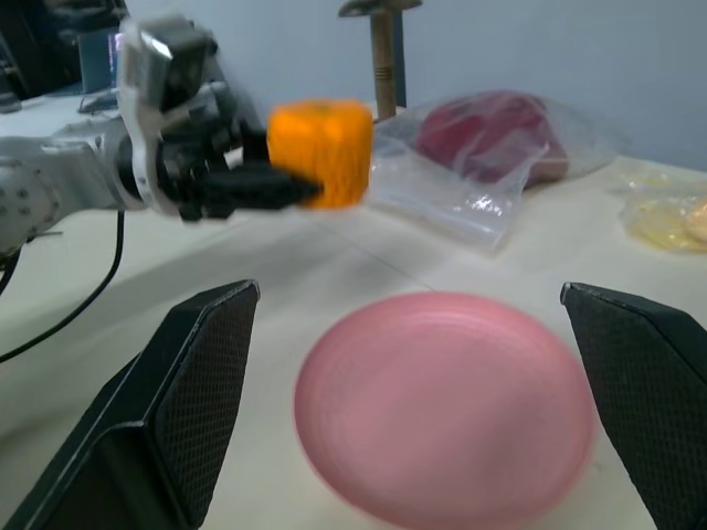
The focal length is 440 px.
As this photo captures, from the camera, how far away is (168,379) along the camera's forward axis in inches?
2.45

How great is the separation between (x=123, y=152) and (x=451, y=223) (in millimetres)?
310

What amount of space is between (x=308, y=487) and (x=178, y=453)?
0.743 feet

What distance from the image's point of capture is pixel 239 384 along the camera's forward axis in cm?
8.7

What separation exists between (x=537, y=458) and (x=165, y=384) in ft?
0.85

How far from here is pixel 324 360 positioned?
13.33 inches

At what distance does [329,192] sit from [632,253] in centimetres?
32.3

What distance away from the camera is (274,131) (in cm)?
25.1

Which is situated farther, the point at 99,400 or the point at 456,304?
the point at 456,304

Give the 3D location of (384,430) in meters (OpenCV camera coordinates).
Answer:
(0.025, 0.110, 0.289)

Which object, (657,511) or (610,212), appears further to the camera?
(610,212)

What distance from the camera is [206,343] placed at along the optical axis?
0.07 m

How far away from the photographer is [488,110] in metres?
0.53

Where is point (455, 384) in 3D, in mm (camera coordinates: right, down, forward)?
(78, 87, 314)

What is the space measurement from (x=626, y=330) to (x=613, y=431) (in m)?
0.02

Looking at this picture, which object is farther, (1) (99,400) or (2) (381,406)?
(2) (381,406)

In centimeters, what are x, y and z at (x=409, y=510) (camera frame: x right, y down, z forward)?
(3.4, 13.8, 24.2)

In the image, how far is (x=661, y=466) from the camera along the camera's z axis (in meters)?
0.07

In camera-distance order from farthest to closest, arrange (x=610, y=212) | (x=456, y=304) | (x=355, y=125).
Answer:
1. (x=610, y=212)
2. (x=456, y=304)
3. (x=355, y=125)

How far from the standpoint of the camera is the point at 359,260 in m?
0.47

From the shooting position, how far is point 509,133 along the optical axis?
1.688 ft

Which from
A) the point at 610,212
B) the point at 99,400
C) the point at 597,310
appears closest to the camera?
the point at 99,400

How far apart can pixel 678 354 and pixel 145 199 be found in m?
0.29
